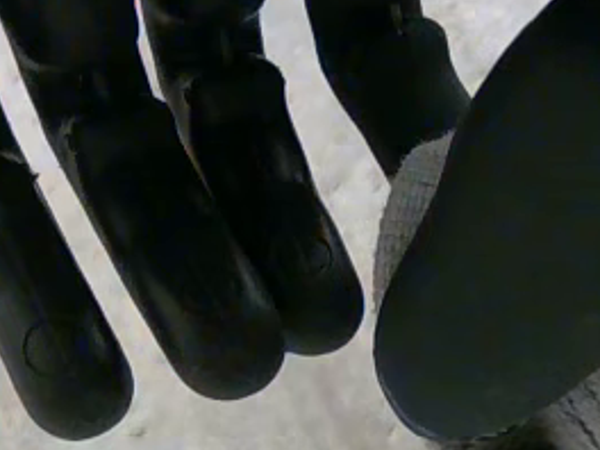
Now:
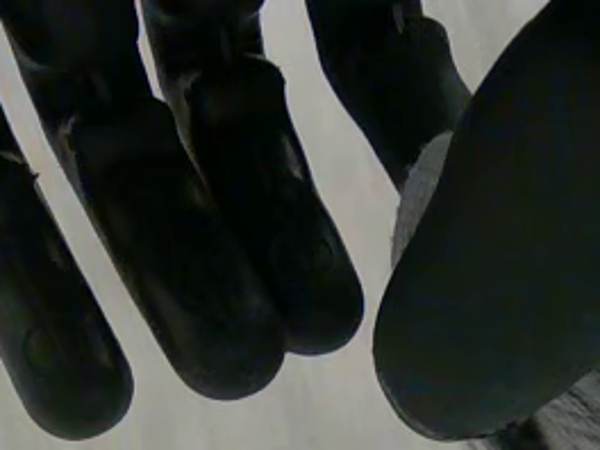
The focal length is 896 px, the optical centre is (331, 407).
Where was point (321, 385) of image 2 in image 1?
out of view
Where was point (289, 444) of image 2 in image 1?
out of view
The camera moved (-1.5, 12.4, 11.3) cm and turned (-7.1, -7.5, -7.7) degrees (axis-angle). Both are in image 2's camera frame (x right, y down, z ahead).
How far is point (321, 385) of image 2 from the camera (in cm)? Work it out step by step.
In image 1: out of view, so can't triangulate
Estimated depth ≈ 59.1 cm
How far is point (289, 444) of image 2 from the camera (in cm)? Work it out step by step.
In image 1: out of view, so can't triangulate
Estimated depth ≈ 58.7 cm
